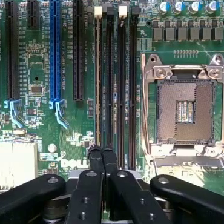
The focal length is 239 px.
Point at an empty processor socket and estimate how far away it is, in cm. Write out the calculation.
Pixel: (184, 112)
Opposite edges: (185, 143), (186, 80)
Size in the image = √((186 − 185)² + (143 − 80)²) = 63 px
Actual size ≈ 5.7 cm
Distance from the camera = focal length × actual size / size in the image = 239 × 5.7 / 63 = 21.6 cm
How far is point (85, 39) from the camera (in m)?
0.218
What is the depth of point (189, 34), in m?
0.209
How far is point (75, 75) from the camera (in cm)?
21.4
